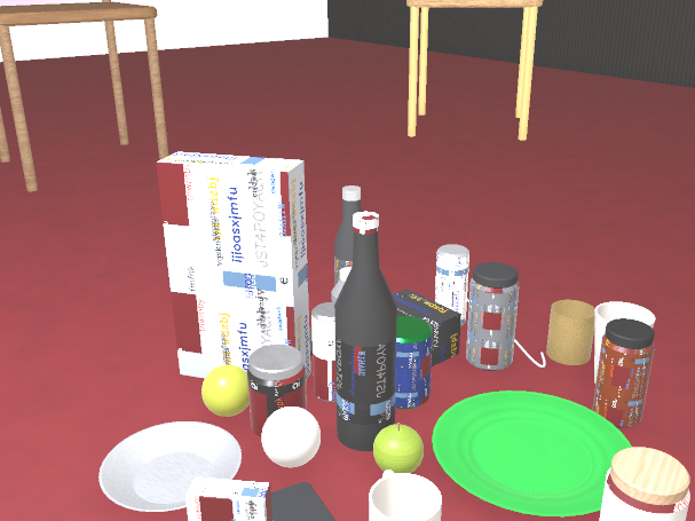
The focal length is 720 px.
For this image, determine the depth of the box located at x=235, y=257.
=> 97.0 cm from the camera.
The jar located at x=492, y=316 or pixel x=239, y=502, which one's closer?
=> I'd say pixel x=239, y=502.
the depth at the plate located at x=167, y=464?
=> Approximately 88.0 cm.
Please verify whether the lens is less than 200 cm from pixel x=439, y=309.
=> yep
